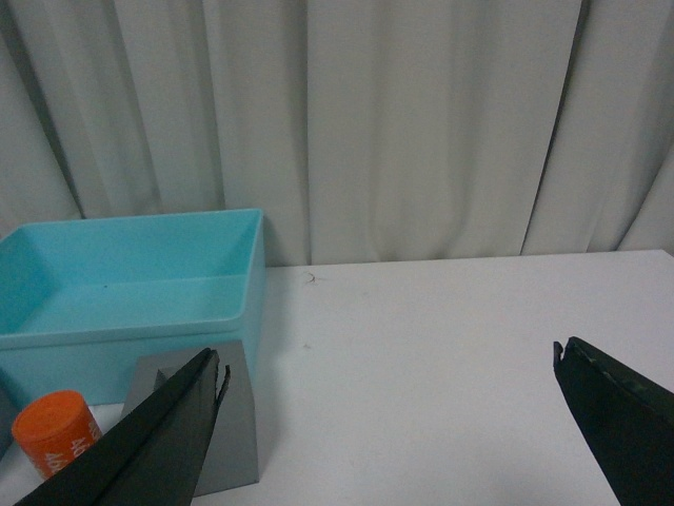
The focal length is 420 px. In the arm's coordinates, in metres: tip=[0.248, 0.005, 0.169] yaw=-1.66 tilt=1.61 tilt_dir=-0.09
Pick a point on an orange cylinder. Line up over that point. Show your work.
Orange cylinder: pixel (55, 429)
Where the gripper would land: below the image
Offset right in the image ≈ -0.213 m
Offset up in the image ≈ 0.125 m
Image right, in the arm's axes = (cos(yaw), sin(yaw)) = (cos(-1.66), sin(-1.66)) = (-0.089, -0.996)
Image up, in the arm's axes = (-sin(yaw), cos(yaw)) = (0.996, -0.089)
Move = offset right · image right + offset up · image up = -0.213 · (-0.089, -0.996) + 0.125 · (0.996, -0.089) = (0.143, 0.201) m
New position = tip + move = (0.248, 0.005) + (0.143, 0.201) = (0.391, 0.206) m
Distance to move = √(0.143² + 0.201²) = 0.247 m
Lined up to begin with (within 0.02 m)? 0.247 ≥ 0.02, so no
